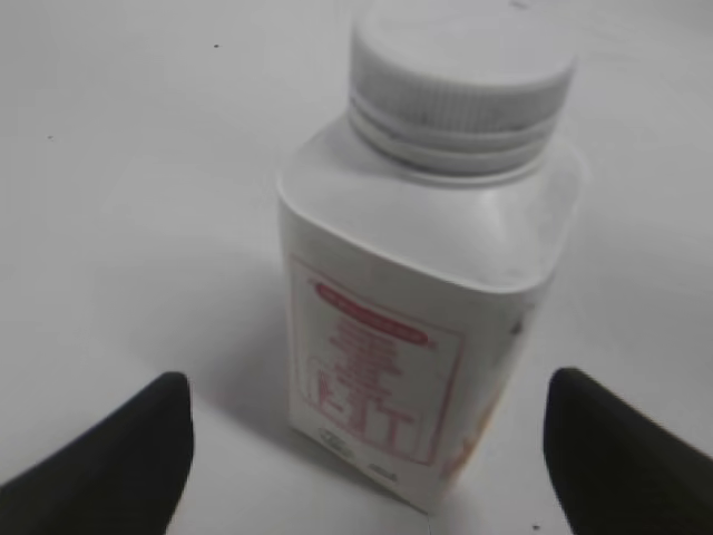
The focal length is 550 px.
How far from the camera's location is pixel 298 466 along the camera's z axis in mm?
158

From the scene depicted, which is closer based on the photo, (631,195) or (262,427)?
(262,427)

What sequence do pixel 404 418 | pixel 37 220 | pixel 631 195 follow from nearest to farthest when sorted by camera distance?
1. pixel 404 418
2. pixel 37 220
3. pixel 631 195

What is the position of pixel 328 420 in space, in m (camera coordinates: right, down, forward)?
(-0.008, 0.047, 0.149)

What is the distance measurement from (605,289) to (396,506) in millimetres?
119

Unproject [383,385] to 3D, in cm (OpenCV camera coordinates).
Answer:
(0.6, 3.1, 12.6)

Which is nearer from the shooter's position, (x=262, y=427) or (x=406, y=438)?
(x=406, y=438)

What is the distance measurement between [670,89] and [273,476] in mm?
304

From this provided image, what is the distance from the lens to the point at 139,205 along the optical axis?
21.8 cm

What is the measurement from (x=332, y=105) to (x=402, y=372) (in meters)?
0.185

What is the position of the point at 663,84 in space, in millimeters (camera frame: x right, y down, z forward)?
(178, -96, 321)

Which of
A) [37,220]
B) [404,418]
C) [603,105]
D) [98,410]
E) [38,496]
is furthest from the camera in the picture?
[603,105]

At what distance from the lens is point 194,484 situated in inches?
6.00

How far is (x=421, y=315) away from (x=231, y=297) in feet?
0.344

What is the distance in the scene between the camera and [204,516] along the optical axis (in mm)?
147

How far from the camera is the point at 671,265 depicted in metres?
0.227

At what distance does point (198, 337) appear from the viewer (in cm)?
18.2

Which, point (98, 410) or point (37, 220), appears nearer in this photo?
point (98, 410)

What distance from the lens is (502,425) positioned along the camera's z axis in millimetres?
172

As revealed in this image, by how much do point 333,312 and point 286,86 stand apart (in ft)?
0.628

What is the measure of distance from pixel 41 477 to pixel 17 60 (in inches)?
10.35

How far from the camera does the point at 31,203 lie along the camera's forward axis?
212mm

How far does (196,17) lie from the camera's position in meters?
0.315
